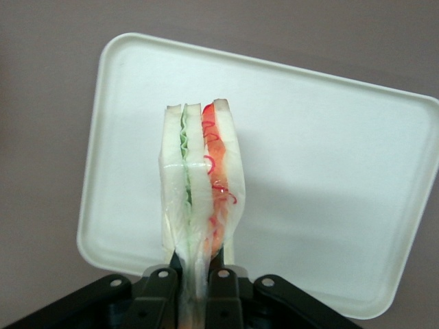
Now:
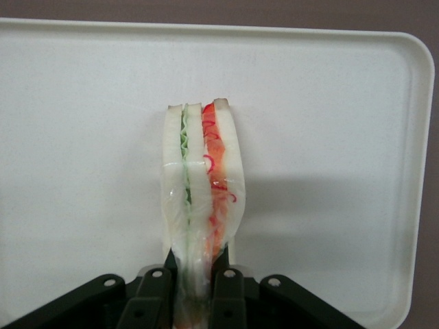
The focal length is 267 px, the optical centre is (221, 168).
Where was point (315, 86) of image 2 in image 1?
[355, 123]
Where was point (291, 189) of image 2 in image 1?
[320, 196]
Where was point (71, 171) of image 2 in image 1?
hidden
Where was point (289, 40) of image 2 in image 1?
[344, 85]
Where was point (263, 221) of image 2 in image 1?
[294, 215]
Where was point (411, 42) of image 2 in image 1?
[436, 105]
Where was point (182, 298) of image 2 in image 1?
moved
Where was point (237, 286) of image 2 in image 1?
on the gripper
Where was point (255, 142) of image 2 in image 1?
[302, 156]
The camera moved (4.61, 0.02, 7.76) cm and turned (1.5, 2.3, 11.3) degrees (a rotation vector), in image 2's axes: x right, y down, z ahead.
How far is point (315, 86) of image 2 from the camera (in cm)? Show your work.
In image 1: (355, 123)
Lens distortion: small
Without the rotation = (355, 123) rotated by (-1.5, -2.3, -11.3) degrees = (331, 107)
Parallax in y = 107 - 86 = 21 px
Pixels from centre = 107 - 168 = -61 px
Depth = (focal length * move down - pixels from centre * move ahead) / parallax = (267 * 0.02 - (-61) * 7.76) / 21 = (5.34 - (-473.36)) / 21 = 478.7 / 21 = 22.8 cm
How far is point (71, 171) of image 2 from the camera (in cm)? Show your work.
In image 1: hidden, so can't triangulate
Depth ~ 22.0 cm
